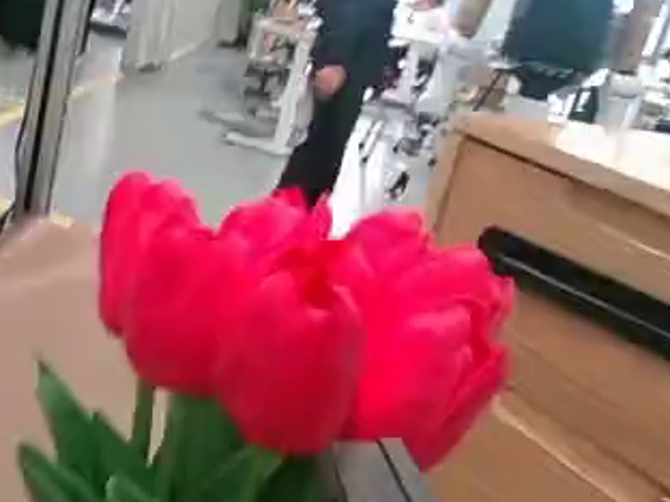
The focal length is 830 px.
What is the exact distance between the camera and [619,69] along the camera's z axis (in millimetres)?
2516

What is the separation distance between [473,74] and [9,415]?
214.8cm

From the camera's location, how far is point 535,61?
2.443 m

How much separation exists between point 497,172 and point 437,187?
0.055 m

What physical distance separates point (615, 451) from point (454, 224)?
18.4 cm

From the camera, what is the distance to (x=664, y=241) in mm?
519

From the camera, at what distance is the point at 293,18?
18.256 ft

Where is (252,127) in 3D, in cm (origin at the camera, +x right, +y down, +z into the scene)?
(-53.8, -79.5, 530.9)

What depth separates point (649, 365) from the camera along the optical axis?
20.78 inches

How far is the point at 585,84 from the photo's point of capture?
98.03 inches

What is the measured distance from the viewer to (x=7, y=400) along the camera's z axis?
0.681m

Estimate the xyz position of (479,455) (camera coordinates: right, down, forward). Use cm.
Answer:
(9.9, 14.4, 61.9)

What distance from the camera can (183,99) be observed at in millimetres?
5630

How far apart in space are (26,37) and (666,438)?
5366 millimetres

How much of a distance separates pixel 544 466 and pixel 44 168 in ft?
2.274

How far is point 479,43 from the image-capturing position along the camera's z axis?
2.566 m

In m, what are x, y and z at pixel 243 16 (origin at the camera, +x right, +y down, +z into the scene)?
(-0.737, -1.900, 6.590)

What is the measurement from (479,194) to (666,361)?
0.540 ft
